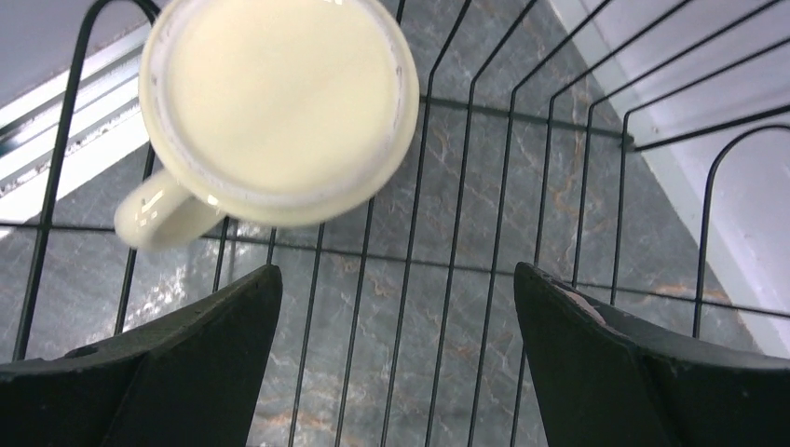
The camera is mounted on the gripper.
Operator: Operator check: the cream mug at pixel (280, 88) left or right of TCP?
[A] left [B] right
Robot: [A]
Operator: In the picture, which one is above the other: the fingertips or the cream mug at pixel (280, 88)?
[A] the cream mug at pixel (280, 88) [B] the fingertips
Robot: [A]
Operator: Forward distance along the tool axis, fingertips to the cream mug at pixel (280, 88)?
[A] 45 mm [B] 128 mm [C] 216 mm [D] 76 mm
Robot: [A]
